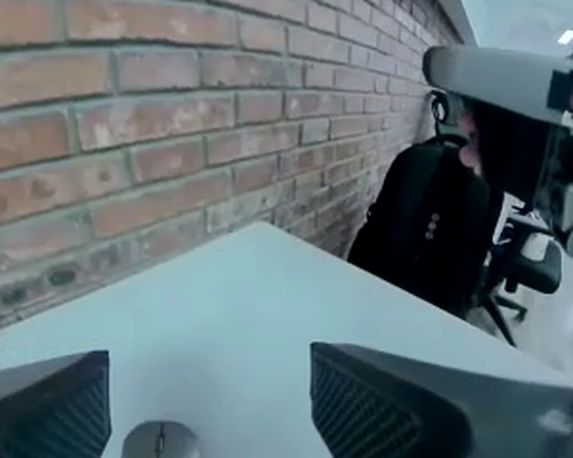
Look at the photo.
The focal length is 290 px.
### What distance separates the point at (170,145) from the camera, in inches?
Around 13.6 in.

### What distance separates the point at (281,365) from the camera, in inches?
Around 11.6 in.

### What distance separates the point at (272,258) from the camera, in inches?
Around 18.1 in.

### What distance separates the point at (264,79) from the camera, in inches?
Around 17.3 in.

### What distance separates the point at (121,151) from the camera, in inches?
Around 11.4 in.

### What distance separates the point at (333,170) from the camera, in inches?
Around 29.7 in.

